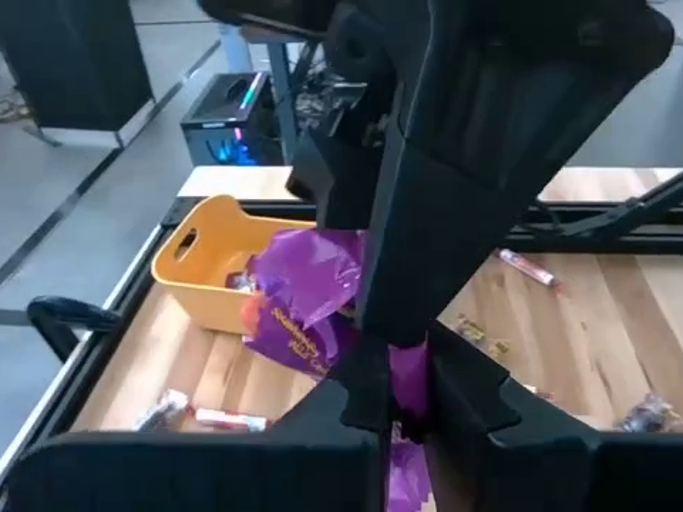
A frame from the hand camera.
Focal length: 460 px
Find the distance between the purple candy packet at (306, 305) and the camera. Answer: It's about 120 millimeters away.
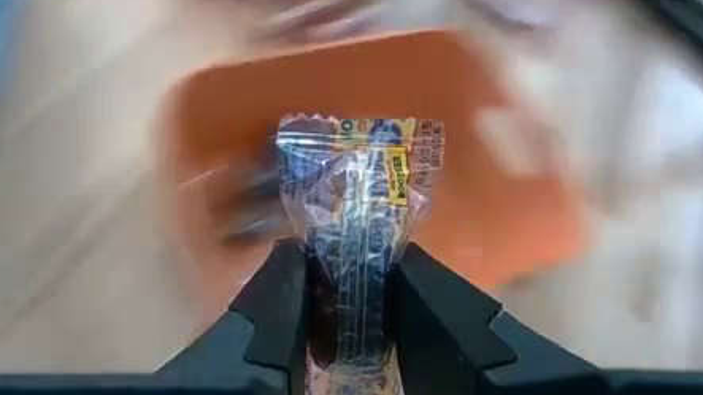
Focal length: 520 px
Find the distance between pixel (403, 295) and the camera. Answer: It's about 85 millimeters away.
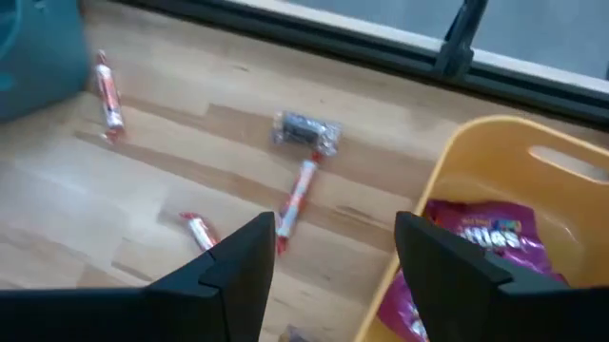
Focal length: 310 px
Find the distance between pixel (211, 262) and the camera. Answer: It's about 68 millimeters away.
